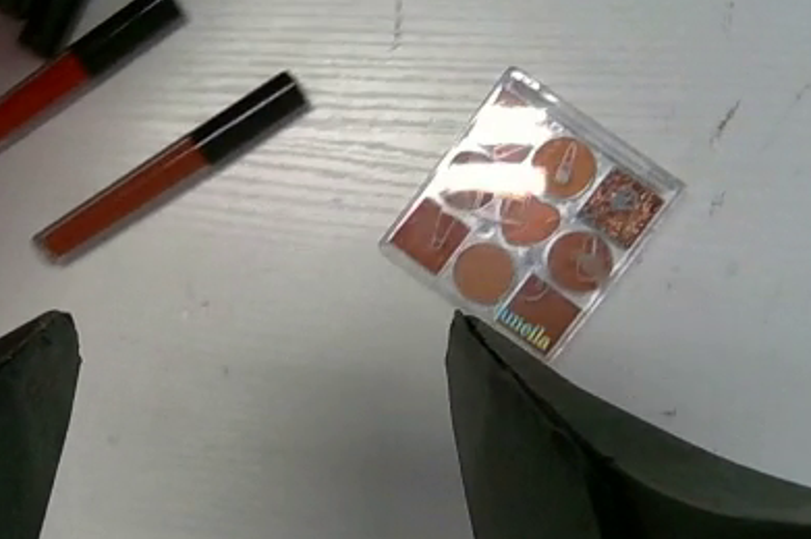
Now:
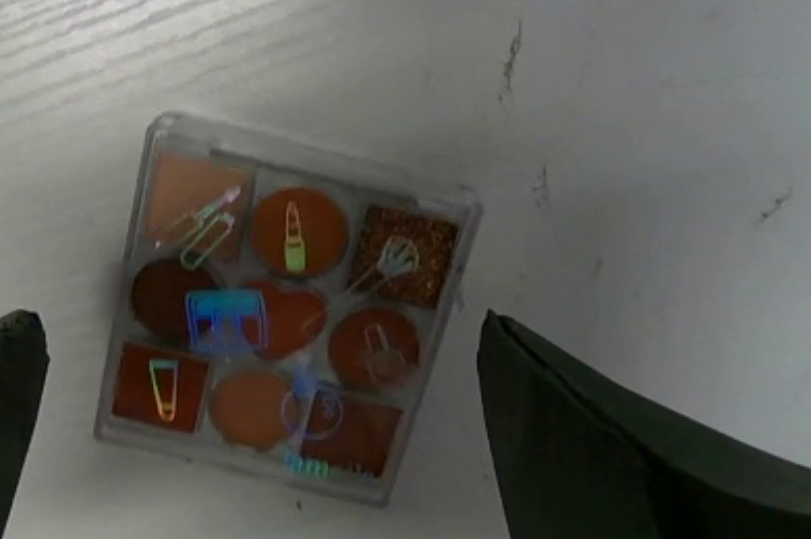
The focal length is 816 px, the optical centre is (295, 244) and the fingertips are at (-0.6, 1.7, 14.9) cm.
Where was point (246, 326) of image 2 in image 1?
[505, 214]
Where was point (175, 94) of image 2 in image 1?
[524, 64]
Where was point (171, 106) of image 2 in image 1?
[520, 67]
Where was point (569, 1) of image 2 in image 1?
[770, 100]
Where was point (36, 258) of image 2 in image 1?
[393, 122]
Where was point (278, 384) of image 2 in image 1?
[508, 260]
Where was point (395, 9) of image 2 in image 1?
[668, 69]
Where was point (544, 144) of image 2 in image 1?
[728, 177]
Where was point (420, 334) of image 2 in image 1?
[612, 261]
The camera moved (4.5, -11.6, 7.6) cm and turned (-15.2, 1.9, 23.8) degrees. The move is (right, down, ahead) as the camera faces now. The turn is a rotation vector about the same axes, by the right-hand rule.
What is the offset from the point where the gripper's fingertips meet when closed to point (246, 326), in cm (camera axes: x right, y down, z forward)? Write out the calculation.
Match in image 1: (505, 214)
Lens distortion: small
Corrected for the turn = (505, 214) rotated by (15.2, -1.9, -23.8) degrees = (411, -86)
Disparity in y = -86 - 326 = -412 px
Pixels from centre = -86 - 244 = -330 px
Depth = (focal length * move down - pixels from centre * move ahead) / disparity = (816 * (-11.6) - (-330) * 7.6) / (-412) = (-9465.6 - (-2508)) / (-412) = -6957.6 / (-412) = 16.9 cm
Right of the camera = (x - centre x) * depth / focal length = (246 - 295) * 16.9 / 816 = -1.0 cm
Down from the camera = (y - centre y) * depth / focal length = (326 - 244) * 16.9 / 816 = 1.7 cm
Offset = (right, down, depth) - fingertips = (-1.0, 1.7, 16.9) - (-0.6, 1.7, 14.9) = (-0.4, 0.0, 2.0) cm
Between the fingers? maybe
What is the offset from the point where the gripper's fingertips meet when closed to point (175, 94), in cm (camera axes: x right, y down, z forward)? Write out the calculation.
Match in image 1: (524, 64)
Lens distortion: small
Corrected for the turn = (524, 64) rotated by (15.2, -1.9, -23.8) degrees = (371, -259)
Disparity in y = -259 - 94 = -353 px
Pixels from centre = -259 - 244 = -503 px
Depth = (focal length * move down - pixels from centre * move ahead) / disparity = (816 * (-11.6) - (-503) * 7.6) / (-353) = (-9465.6 - (-3822.8)) / (-353) = -5642.8 / (-353) = 16.0 cm
Right of the camera = (x - centre x) * depth / focal length = (175 - 295) * 16.0 / 816 = -2.4 cm
Down from the camera = (y - centre y) * depth / focal length = (94 - 244) * 16.0 / 816 = -2.9 cm
Offset = (right, down, depth) - fingertips = (-2.4, -2.9, 16.0) - (-0.6, 1.7, 14.9) = (-1.8, -4.6, 1.1) cm
Between the fingers? no
